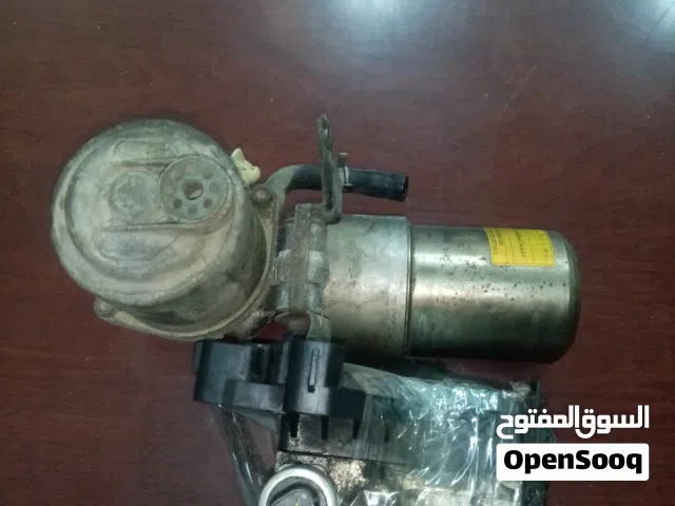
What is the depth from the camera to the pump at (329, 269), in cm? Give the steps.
Edges: (53, 213), (575, 254)
True size across the view ~ 26.1 cm
Apparent size = sqrt((575 - 53)**2 + (254 - 213)**2) = 524 px
Focal length ~ 680 px
Distance = focal length * true size / apparent size = 680 * 26.1 / 524 = 33.9 cm
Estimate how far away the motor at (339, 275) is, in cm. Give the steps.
Edges: (49, 209), (575, 252)
True size across the view ~ 26.3 cm
Apparent size = sqrt((575 - 49)**2 + (252 - 209)**2) = 528 px
Distance = focal length * true size / apparent size = 680 * 26.3 / 528 = 33.9 cm
